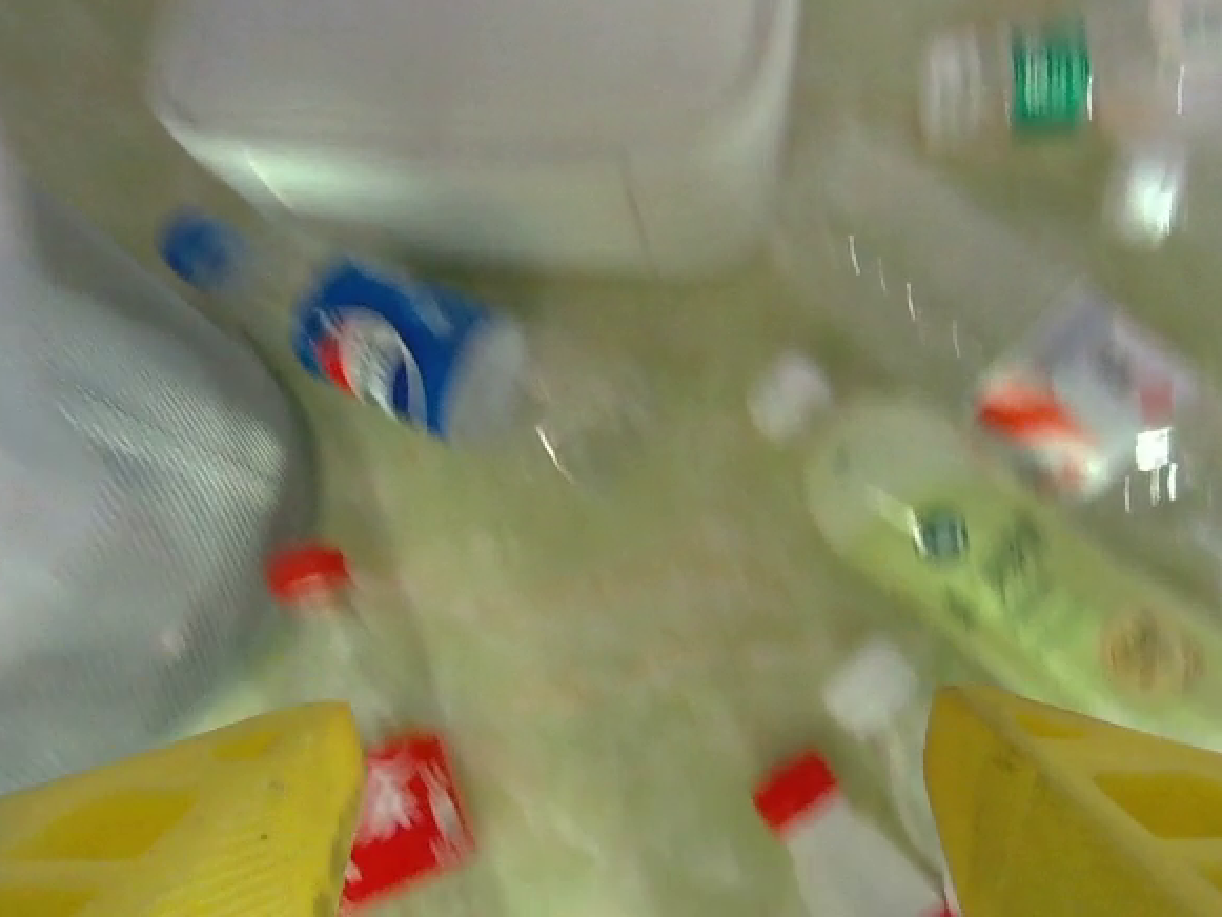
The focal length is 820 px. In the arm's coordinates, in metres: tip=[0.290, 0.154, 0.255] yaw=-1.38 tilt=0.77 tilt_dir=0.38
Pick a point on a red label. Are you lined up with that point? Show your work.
Red label: at (413, 833)
Going straight down, the gripper lands at: (753, 696)
Offset right in the picture ≈ -0.115 m
Offset up in the picture ≈ -0.042 m
Picture right, in the arm's axes = (cos(yaw), sin(yaw)) = (cos(-1.38), sin(-1.38)) = (0.190, -0.982)
Picture up, in the arm's axes = (-sin(yaw), cos(yaw)) = (0.982, 0.190)
Move = offset right × picture right + offset up × picture up = -0.115 × (0.190, -0.982) + (-0.042) × (0.982, 0.190) = (-0.063, 0.105) m
Target = tip + move = (0.290, 0.154) + (-0.063, 0.105) = (0.227, 0.259) m
Length of the move = √((-0.063)² + 0.105²) = 0.122 m
Lined up (within 0.02 m)? 0.122 ≥ 0.02, so no
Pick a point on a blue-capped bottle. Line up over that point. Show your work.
Blue-capped bottle: at (421, 350)
Going straight down, the gripper lands at: (753, 696)
Offset right in the picture ≈ -0.115 m
Offset up in the picture ≈ 0.130 m
Picture right, in the arm's axes = (cos(yaw), sin(yaw)) = (cos(-1.38), sin(-1.38)) = (0.190, -0.982)
Picture up, in the arm's axes = (-sin(yaw), cos(yaw)) = (0.982, 0.190)
Move = offset right × picture right + offset up × picture up = -0.115 × (0.190, -0.982) + 0.130 × (0.982, 0.190) = (0.106, 0.138) m
Target = tip + move = (0.290, 0.154) + (0.106, 0.138) = (0.396, 0.292) m
Length of the move = √(0.106² + 0.138²) = 0.174 m
Lined up already (within 0.02 m)? 0.174 ≥ 0.02, so no
